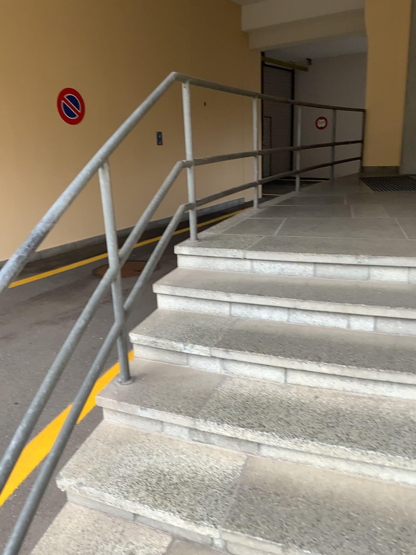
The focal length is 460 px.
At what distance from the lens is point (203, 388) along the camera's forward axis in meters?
1.98

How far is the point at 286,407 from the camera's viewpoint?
182cm

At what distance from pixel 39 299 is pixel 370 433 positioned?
366 centimetres

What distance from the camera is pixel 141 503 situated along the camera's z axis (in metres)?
1.58

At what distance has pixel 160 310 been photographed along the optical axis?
2412mm

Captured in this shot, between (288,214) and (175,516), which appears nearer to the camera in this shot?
(175,516)

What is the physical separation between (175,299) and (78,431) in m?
0.84

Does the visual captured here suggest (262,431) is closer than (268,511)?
No

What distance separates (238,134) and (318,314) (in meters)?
1.97

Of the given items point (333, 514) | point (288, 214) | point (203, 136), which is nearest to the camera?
point (333, 514)

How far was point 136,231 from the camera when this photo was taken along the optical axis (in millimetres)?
2066

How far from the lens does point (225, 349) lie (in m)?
2.05

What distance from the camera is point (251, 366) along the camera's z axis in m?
2.04

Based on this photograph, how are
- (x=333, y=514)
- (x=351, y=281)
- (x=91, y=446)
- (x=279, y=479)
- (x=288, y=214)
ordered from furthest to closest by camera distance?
(x=288, y=214), (x=351, y=281), (x=91, y=446), (x=279, y=479), (x=333, y=514)

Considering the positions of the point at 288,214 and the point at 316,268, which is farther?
the point at 288,214

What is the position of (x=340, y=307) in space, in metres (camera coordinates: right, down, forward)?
(0.63, 0.17, 2.19)

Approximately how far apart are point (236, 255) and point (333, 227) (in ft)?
2.88

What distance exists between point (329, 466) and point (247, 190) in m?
2.50

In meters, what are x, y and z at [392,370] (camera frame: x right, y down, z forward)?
(0.72, 0.39, 1.80)

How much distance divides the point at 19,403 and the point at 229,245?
1633 mm

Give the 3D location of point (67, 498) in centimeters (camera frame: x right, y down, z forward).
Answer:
(-51, 84, 169)

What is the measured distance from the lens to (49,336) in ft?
12.6

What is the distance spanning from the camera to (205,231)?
9.71ft
